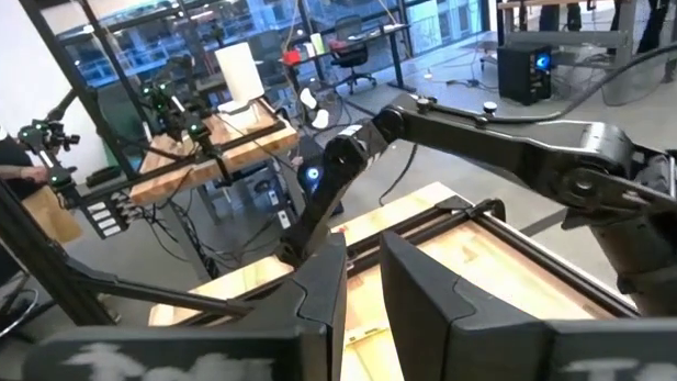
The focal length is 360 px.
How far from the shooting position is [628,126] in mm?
2581

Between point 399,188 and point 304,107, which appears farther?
point 304,107

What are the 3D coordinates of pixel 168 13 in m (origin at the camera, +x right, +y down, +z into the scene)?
(-1.997, -2.074, 4.138)

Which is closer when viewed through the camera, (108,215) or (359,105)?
(108,215)

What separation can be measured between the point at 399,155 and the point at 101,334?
316.3cm

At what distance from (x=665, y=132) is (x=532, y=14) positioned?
179.9 cm

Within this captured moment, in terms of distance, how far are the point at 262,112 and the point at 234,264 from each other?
0.873 metres

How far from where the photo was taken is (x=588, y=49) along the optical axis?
3117 millimetres

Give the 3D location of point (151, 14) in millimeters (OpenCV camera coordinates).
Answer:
(-2221, -2090, 4192)

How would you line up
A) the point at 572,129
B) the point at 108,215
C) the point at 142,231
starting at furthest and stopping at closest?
1. the point at 142,231
2. the point at 108,215
3. the point at 572,129

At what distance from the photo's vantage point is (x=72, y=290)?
0.547 metres

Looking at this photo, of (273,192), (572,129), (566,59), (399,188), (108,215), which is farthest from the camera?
(566,59)

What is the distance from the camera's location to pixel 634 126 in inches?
100.74

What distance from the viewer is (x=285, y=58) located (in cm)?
373.7

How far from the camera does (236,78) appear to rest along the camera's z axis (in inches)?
73.76

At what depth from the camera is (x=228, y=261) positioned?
2.000 meters

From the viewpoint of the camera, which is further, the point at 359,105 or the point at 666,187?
the point at 359,105

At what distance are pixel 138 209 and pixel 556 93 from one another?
3.600 m

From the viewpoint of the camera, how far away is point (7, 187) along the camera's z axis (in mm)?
481

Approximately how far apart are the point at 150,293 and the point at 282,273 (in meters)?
0.266

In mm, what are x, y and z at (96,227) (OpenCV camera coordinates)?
(-1090, 168, 1582)

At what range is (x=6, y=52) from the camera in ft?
10.562

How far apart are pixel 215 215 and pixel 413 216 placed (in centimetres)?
223.9
